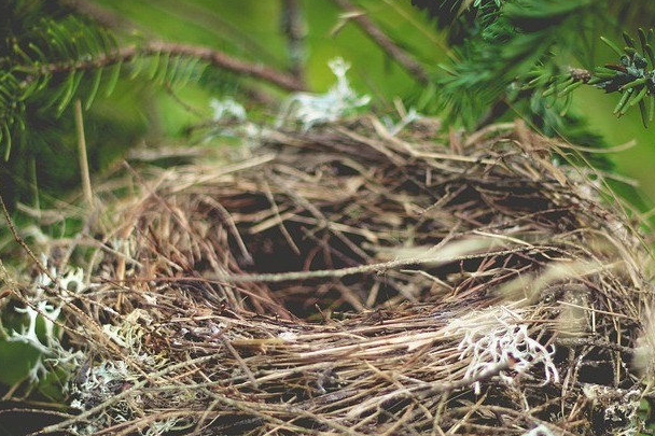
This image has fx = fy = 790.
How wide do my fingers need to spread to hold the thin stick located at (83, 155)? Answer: It's about 2 millimeters across.
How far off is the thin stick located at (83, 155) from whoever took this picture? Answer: 171 millimeters from the camera.
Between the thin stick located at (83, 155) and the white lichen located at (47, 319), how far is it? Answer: Around 47 millimeters.
